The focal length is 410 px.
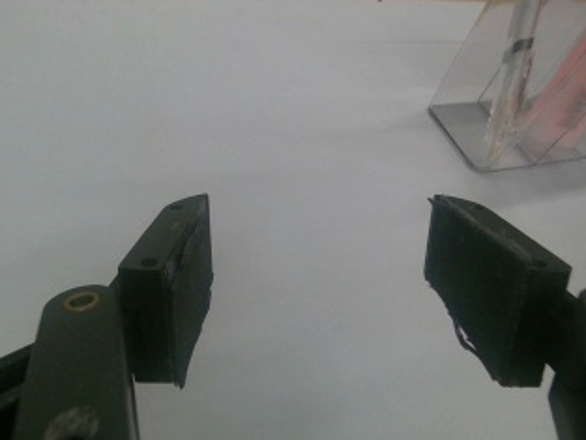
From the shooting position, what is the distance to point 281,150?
0.696 feet

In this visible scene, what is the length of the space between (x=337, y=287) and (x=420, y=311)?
0.117 feet

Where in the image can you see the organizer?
[483, 126]

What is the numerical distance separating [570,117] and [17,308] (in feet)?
0.861

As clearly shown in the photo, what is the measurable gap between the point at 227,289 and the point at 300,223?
0.154ft

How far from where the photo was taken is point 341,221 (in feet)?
0.627

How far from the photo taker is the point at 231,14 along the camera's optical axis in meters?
0.283

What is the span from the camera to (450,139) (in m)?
0.246

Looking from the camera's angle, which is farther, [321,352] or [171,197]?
[171,197]

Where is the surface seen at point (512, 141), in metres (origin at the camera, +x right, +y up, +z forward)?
(0.114, 0.041, 0.215)

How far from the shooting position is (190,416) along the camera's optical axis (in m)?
0.130

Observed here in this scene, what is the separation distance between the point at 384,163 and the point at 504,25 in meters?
0.087

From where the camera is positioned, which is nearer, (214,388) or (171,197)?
(214,388)

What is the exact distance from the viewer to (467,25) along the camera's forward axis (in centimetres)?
34.7

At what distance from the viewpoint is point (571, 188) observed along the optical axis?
0.792 ft

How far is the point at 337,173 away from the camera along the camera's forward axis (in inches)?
8.28

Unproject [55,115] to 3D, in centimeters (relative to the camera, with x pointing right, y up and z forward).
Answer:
(-11.8, 5.2, 19.6)

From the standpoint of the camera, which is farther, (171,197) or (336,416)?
(171,197)
